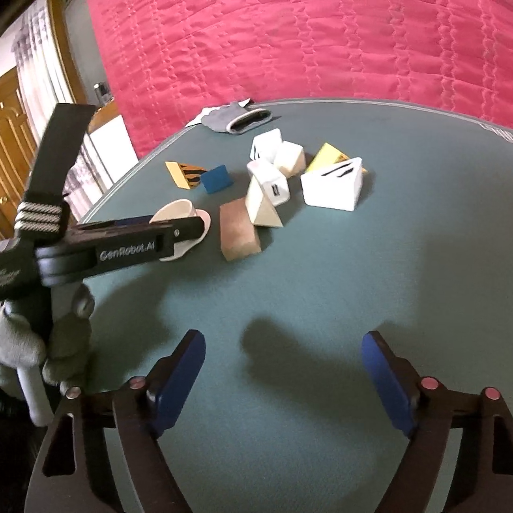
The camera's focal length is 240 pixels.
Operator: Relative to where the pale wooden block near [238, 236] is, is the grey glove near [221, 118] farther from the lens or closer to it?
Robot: farther
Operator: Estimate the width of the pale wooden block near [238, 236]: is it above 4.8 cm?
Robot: nope
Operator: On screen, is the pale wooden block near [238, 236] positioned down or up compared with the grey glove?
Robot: down
